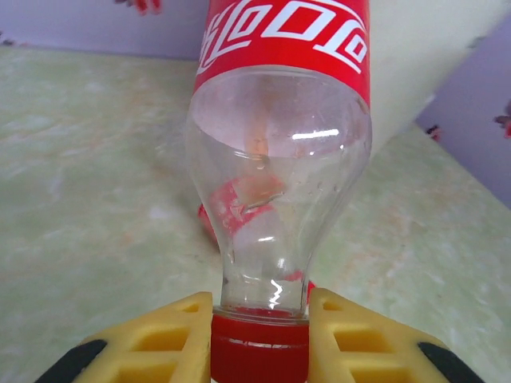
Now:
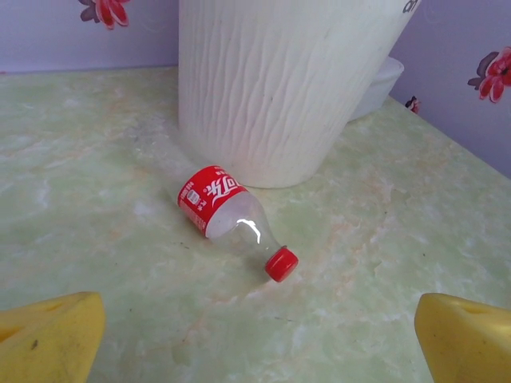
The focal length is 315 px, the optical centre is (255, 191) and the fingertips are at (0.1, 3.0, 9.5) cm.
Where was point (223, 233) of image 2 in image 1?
[241, 246]
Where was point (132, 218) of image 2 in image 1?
[146, 222]
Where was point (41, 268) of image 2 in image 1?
[46, 268]
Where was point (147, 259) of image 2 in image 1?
[159, 270]
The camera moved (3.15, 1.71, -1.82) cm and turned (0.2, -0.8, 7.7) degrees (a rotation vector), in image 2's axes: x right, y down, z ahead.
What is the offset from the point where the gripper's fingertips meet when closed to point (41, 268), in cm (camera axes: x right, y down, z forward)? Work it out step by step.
Match in image 1: (46, 268)
Lens distortion: small
Corrected for the turn = (46, 268) rotated by (-0.2, 0.8, -7.7) degrees = (64, 295)
Shift in y = 295 − 268 = 27 px
Pixels from centre = 295 − 191 = 104 px
Depth = (focal length × move down − pixels from centre × move ahead) ÷ shift = (315 × 1.71 − 104 × (-1.82)) ÷ 27 = (538.65 − (-189.28)) ÷ 27 = 727.93 ÷ 27 = 27.0 cm
Right of the camera ≈ -18.6 cm
Down from the camera ≈ 6.7 cm
Offset = (right, down, depth) − fingertips = (-18.6, 6.7, 27.0) − (0.1, 3.0, 9.5) = (-18.7, 3.7, 17.5) cm
Is that point where the fingertips would close? no
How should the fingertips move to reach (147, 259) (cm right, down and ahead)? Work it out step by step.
Match in image 1: (159, 270)
Lens distortion: small
Corrected for the turn = (159, 270) rotated by (-0.2, 0.8, -7.7) degrees = (175, 283)
Shift in x = 175 − 147 = 28 px
Pixels from centre = 175 − 255 = -80 px
Depth = (focal length × move right − pixels from centre × move ahead) ÷ shift = (315 × 3.15 − (-80) × (-1.82)) ÷ 28 = (992.25 − 145.6) ÷ 28 = 846.65 ÷ 28 = 30.2 cm
Right of the camera = (x − centre x) × depth ÷ focal length = (147 − 255) × 30.2 ÷ 315 = -10.4 cm
Down from the camera = (y − centre y) × depth ÷ focal length = (259 − 191) × 30.2 ÷ 315 = 6.5 cm
Offset = (right, down, depth) − fingertips = (-10.4, 6.5, 30.2) − (0.1, 3.0, 9.5) = (-10.5, 3.5, 20.7) cm
Is that point where the fingertips would close? no
